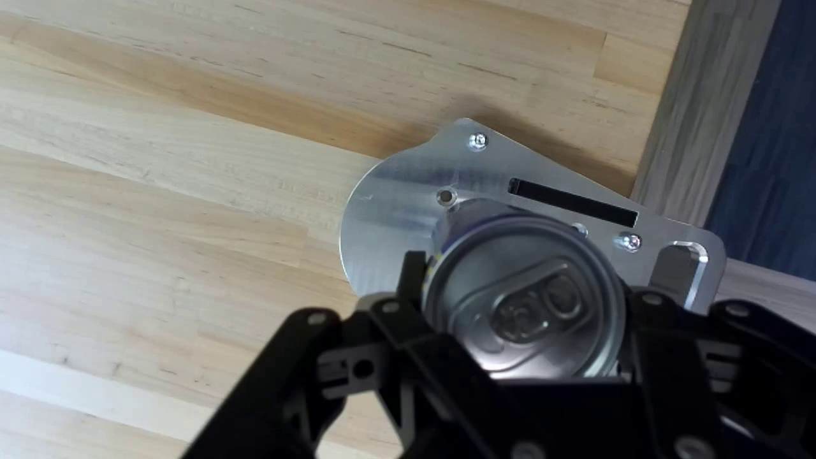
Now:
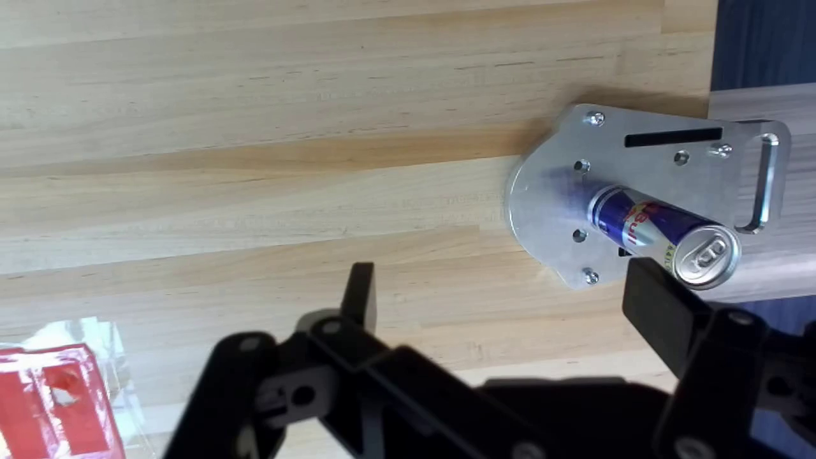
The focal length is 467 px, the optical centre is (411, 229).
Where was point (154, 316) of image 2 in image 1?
out of view
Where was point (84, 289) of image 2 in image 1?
out of view
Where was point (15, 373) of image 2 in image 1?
out of view
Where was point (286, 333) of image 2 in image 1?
[31, 277]
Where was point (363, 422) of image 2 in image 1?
on the gripper
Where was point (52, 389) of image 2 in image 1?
out of view
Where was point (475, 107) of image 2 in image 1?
[347, 83]
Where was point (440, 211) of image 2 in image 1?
[266, 193]
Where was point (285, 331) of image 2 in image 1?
[30, 273]
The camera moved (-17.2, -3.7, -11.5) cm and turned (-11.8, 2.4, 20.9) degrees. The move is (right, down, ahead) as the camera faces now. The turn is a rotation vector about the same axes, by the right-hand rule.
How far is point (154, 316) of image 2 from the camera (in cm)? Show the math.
In image 1: out of view, so can't triangulate
Depth ≈ 47.8 cm
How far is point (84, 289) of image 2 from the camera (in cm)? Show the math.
In image 1: out of view, so can't triangulate
Depth ≈ 46.4 cm
